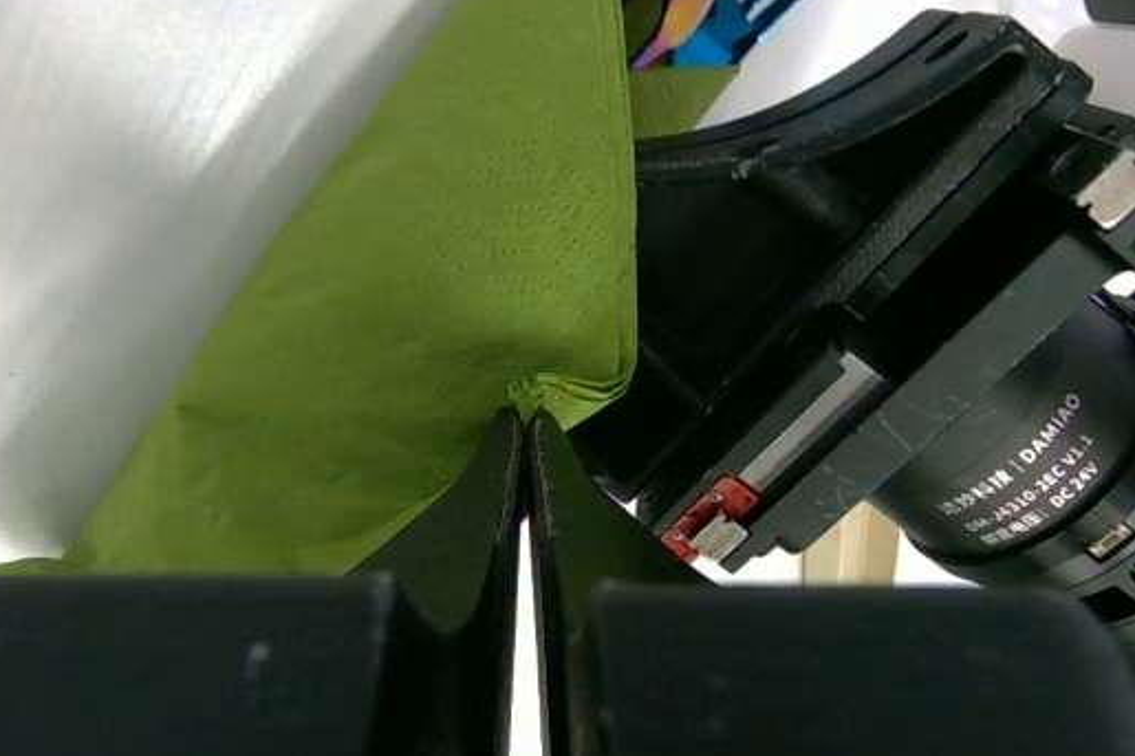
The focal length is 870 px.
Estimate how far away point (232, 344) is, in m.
0.166
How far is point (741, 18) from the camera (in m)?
0.212
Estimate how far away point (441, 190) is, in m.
0.161
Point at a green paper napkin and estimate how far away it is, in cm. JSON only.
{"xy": [446, 283], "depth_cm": 16.0}
